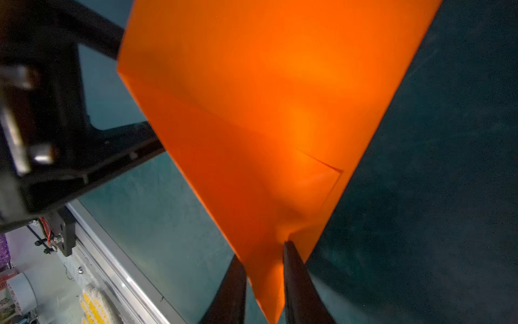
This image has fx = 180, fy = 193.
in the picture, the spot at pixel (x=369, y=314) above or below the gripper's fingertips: below
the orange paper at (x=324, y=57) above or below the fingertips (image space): above
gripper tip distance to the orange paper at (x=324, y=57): 9.0 centimetres
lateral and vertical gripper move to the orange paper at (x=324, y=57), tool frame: right: 2.4 centimetres; up: 8.6 centimetres
